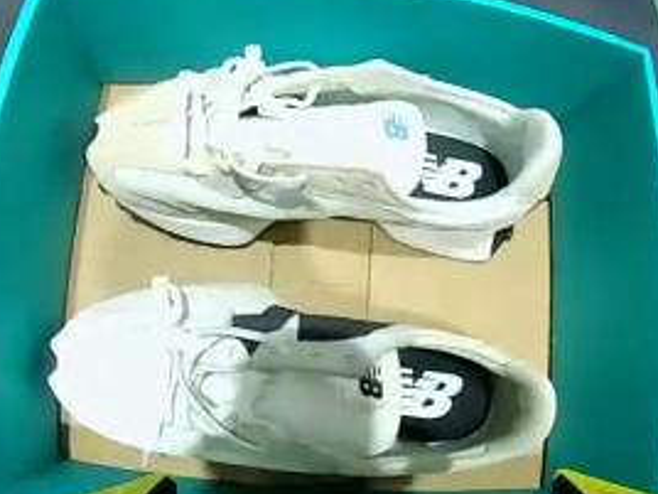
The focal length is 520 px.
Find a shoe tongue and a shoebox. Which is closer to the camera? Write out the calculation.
Shoe tongue: at (371, 136), depth: about 27.5 cm
Shoebox: at (580, 293), depth: about 34.4 cm
Depths: 27.5 < 34.4
Answer: shoe tongue
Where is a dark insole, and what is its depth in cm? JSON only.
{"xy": [448, 392], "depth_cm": 30.7}
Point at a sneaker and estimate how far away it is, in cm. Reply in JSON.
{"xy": [246, 146], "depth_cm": 26.4}
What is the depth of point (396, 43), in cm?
29.4
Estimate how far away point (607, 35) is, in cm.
26.5
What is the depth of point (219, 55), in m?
0.309
